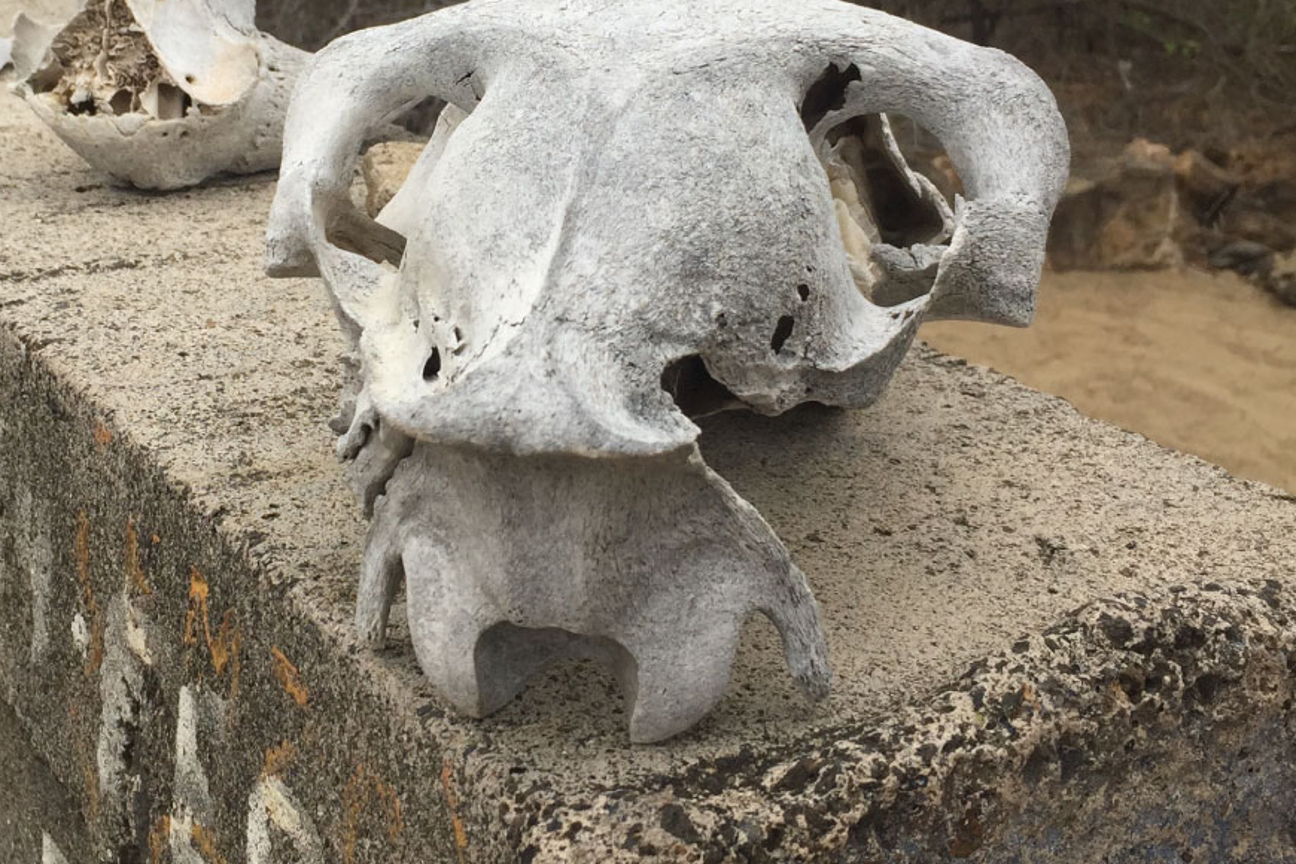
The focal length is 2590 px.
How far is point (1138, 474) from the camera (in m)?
0.909
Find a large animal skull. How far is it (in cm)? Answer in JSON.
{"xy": [639, 295], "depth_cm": 73.1}
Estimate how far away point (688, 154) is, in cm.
75.1
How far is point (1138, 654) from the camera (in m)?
0.798
